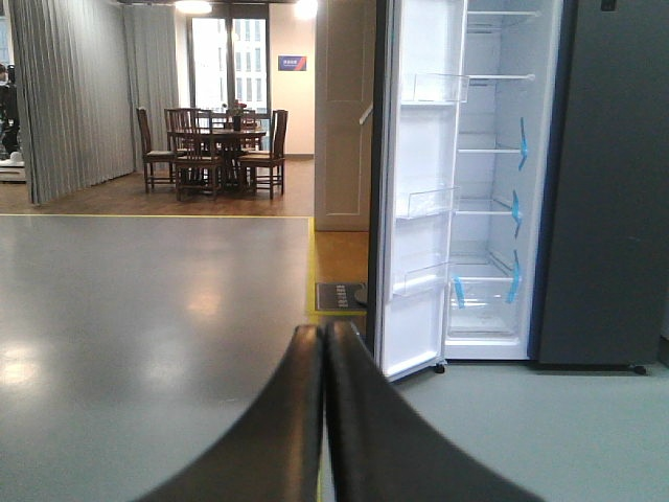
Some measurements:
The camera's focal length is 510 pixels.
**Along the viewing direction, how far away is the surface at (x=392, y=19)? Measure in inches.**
59.2

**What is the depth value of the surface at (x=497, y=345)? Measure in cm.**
205.0

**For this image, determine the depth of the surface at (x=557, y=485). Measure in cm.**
138.3

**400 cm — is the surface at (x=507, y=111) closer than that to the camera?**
Yes

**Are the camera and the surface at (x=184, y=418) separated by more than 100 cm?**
Yes

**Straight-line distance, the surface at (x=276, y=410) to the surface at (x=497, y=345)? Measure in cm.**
213.6

